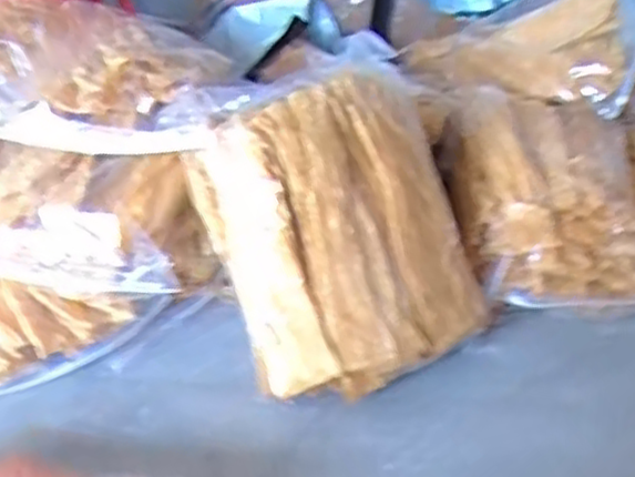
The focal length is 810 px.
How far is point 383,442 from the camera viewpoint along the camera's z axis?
1.014 metres

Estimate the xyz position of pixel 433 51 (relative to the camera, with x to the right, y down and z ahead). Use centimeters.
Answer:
(23.4, -37.5, 161.8)

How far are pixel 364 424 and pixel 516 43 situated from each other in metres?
0.716

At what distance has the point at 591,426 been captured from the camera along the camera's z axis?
1.047m

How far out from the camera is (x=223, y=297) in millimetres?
1160

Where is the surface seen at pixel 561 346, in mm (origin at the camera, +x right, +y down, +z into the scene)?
(357, 158, 1176)

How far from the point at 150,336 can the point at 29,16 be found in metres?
0.523

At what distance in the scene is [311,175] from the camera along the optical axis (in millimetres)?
983

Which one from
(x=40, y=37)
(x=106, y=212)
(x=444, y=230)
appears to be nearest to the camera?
(x=106, y=212)

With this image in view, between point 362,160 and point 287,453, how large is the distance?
1.228ft

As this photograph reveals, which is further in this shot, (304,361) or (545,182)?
(545,182)

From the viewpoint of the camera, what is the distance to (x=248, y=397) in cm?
103.7

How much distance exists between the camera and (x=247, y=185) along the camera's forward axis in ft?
3.288

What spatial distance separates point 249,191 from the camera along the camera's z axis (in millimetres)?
1002

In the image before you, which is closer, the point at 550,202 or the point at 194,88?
the point at 194,88

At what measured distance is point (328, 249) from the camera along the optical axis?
3.294 ft

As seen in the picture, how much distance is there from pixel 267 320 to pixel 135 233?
0.197 meters

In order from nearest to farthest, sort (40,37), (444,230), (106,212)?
1. (106,212)
2. (444,230)
3. (40,37)

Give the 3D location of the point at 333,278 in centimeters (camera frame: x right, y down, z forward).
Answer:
(1.9, 5.1, 100.9)

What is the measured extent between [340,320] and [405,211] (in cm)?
16.6

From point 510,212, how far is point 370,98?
0.269 m

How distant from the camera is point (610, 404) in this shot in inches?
42.33
